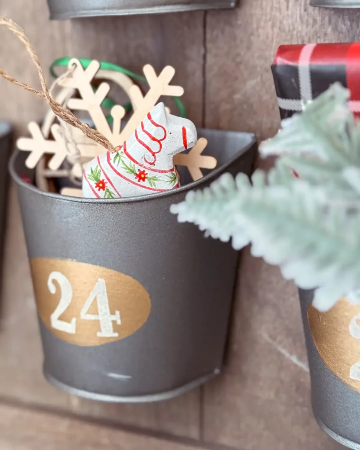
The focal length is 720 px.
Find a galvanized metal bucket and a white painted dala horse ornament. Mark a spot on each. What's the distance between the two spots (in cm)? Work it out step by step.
Galvanized metal bucket: pixel (131, 287), depth ≈ 30.4 cm
White painted dala horse ornament: pixel (141, 158), depth ≈ 28.8 cm
Offset in the image plane ≈ 5.3 cm
Depth offset = 30.4 - 28.8 = 1.6 cm
Straight-line distance = sqrt(offset in the image plane^2 + depth offset^2) = sqrt(5.3^2 + 1.6^2) = 5.5 cm
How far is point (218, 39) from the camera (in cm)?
32.8
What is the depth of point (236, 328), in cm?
37.0
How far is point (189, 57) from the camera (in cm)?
33.5
